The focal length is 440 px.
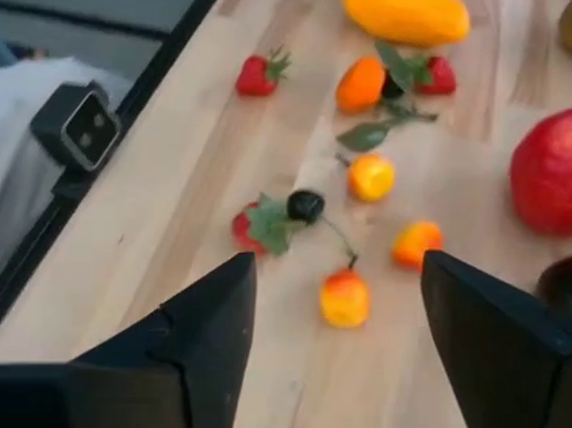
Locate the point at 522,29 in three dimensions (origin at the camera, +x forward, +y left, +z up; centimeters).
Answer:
(39.0, -22.0, 17.2)

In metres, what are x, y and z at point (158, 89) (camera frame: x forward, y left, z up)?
(0.370, 0.106, 0.105)

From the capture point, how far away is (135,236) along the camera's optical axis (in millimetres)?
299

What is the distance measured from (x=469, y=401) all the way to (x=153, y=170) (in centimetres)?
28.5

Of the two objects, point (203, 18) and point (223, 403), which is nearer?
point (223, 403)

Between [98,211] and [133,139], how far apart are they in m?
0.07

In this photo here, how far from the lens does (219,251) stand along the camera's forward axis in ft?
0.95

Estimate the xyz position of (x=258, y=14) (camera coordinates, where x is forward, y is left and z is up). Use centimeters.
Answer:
(41.8, 2.6, 19.3)

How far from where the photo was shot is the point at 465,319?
82mm

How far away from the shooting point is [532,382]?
0.207 feet

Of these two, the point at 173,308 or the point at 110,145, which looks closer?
the point at 173,308

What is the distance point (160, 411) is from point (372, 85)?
0.975ft

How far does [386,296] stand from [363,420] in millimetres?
72

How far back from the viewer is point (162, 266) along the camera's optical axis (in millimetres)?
286

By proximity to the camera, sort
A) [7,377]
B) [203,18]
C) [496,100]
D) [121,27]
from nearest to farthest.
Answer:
[7,377] < [496,100] < [203,18] < [121,27]

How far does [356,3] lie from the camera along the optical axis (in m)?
0.37

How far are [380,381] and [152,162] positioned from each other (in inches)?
8.60

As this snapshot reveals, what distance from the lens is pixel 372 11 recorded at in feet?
1.20

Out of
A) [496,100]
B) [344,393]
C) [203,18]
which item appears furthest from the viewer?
[203,18]

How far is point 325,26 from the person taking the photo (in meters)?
0.40

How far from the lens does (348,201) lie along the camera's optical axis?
0.997 ft

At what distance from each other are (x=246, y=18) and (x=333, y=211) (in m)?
0.23

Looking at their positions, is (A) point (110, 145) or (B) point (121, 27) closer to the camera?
(A) point (110, 145)
